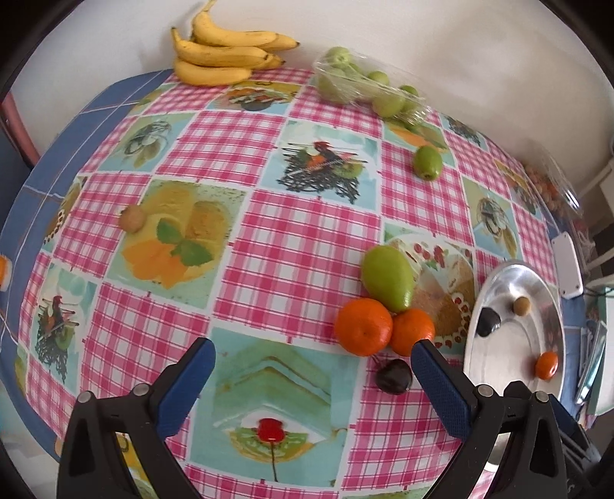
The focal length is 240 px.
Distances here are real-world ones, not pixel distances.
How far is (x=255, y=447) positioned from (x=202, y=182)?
23.7cm

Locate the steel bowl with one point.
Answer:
(514, 346)

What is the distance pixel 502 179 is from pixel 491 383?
1.099ft

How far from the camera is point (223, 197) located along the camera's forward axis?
0.661ft

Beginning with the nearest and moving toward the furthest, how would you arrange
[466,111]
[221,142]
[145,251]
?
[145,251]
[221,142]
[466,111]

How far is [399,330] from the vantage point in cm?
15.4

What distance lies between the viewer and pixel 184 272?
0.173 meters

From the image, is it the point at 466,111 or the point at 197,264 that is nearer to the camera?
the point at 197,264

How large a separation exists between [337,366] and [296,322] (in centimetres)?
4.5

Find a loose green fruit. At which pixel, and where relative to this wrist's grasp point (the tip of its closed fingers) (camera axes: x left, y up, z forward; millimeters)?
(427, 163), offset (-130, 154, 92)

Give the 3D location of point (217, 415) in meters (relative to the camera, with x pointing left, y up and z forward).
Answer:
(0.069, -0.106, 0.138)

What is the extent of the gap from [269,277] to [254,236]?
0.039m

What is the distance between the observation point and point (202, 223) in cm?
19.0

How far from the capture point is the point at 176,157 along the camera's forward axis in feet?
0.700

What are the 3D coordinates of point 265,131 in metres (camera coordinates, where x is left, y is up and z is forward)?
(0.054, 0.164, 0.240)

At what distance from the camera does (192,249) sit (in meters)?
0.181

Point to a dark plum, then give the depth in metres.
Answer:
(393, 377), 0.149 metres

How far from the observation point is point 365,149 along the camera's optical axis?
249 mm

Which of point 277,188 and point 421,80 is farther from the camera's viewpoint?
point 421,80

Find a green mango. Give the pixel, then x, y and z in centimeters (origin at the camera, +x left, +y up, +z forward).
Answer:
(388, 278), at (-5.4, -0.6, 16.0)

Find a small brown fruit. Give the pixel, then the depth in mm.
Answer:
(131, 219), 163 mm

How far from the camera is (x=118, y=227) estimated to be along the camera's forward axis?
17.7 centimetres
